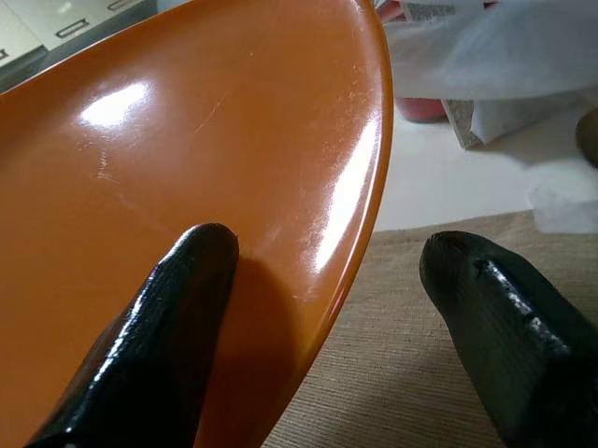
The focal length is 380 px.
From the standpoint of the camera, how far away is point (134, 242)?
0.121m

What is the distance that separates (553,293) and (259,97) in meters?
0.106

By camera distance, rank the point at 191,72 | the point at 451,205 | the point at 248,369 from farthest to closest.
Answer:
the point at 451,205 → the point at 191,72 → the point at 248,369

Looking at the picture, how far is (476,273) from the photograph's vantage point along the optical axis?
74 mm

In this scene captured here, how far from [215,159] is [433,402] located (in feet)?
0.364

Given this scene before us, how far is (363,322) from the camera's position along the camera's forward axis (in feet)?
0.565

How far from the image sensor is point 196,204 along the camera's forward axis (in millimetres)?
120

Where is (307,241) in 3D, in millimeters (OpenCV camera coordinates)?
(2, 5, 96)

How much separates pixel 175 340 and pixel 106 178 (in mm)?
106

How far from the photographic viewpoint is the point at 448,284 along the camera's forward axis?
87 millimetres

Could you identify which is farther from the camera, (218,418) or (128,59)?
(128,59)

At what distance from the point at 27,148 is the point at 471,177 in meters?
0.229

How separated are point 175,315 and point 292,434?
0.364 ft

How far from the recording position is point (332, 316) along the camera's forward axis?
0.082 m

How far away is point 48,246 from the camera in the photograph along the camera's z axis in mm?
134

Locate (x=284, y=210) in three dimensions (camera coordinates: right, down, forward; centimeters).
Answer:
(-0.4, -0.3, 10.5)

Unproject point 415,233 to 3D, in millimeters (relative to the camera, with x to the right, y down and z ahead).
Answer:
(63, 7, 201)

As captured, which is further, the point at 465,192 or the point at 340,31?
the point at 465,192

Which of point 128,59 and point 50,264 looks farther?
point 128,59

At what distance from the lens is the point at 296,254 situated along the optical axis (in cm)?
9.5

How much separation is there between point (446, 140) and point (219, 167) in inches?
7.15

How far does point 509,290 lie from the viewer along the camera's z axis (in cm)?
6.6

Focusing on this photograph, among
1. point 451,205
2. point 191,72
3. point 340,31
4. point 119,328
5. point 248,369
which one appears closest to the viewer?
point 119,328
